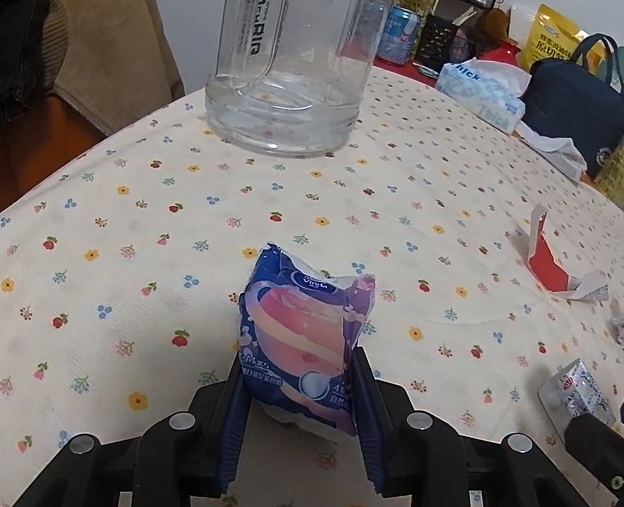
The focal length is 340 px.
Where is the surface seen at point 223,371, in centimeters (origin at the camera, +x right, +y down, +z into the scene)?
(-3.3, 4.5, 12.1)

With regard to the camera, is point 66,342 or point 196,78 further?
point 196,78

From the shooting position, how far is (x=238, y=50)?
0.187m

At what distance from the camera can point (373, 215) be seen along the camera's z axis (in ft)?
0.681

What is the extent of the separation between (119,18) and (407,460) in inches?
18.20

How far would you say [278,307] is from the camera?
111 mm

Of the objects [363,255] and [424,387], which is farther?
[363,255]

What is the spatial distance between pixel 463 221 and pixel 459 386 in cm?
13.1

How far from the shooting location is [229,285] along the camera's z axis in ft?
0.487

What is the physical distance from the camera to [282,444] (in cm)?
10.7

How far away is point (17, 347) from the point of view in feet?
0.319

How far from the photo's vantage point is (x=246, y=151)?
0.226 metres

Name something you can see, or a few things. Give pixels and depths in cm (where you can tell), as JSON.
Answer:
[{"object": "big clear water jug", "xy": [298, 38]}, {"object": "flowered tablecloth", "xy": [76, 305], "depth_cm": 12.0}]

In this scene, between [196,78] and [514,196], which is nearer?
[514,196]

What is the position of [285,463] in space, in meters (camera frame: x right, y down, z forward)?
(-0.009, 0.073, 0.102)

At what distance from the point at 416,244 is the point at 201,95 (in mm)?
221

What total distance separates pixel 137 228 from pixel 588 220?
0.478m

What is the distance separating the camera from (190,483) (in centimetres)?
6.0
